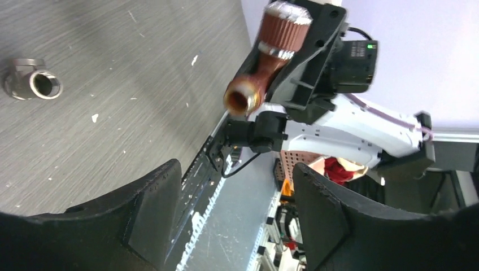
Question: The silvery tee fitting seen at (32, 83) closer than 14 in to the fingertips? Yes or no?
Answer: Yes.

